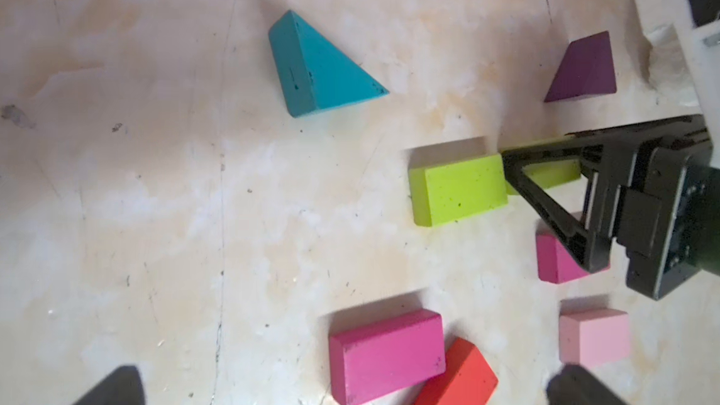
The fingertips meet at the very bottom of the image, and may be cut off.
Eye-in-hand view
For the hand to aim right at the blue wooden block near (324,82), up or down according to its camera?
Up
quick check: the magenta block near (387,355) left or right of the tool tip
Right
How far do I need to slide sideways to line up with the blue wooden block near (324,82)?
Left: 0.4 inches
